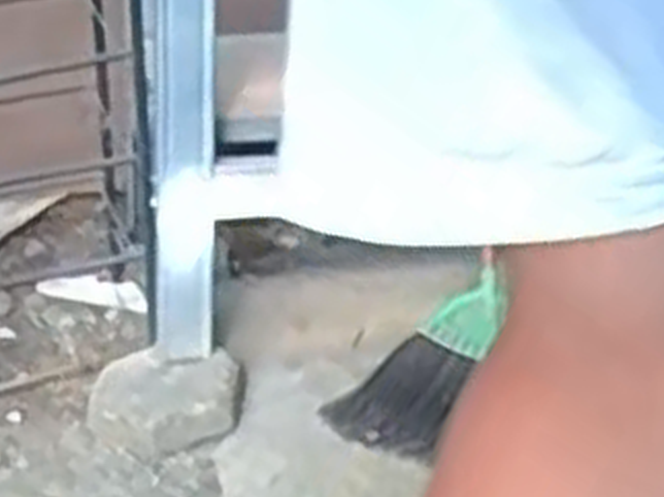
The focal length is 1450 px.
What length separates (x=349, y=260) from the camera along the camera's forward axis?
2218 mm

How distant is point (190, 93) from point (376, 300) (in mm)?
518

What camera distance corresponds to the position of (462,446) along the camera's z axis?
38.8 centimetres

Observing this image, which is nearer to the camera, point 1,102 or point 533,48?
point 533,48

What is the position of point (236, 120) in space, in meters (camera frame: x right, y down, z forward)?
(-0.122, -0.162, 1.844)

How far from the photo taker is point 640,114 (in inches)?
12.83

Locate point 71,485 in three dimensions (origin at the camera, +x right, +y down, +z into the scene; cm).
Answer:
(-33.0, 30.1, 181.7)

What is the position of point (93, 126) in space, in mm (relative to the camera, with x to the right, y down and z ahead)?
(-325, -166, 1971)

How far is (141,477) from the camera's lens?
1.813 m

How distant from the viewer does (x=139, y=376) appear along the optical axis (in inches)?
74.29

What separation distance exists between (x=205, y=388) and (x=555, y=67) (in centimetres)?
158.4

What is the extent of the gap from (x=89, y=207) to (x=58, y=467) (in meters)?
0.528

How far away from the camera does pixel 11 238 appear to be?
2.205 meters

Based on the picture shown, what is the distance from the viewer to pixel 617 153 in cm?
33.4

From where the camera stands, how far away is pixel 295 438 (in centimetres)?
183.7

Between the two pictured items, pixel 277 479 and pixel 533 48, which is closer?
pixel 533 48

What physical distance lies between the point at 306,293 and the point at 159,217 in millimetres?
405

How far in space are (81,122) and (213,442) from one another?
0.471 m

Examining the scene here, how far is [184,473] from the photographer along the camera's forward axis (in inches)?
71.27

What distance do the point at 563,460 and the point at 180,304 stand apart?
1.524 metres
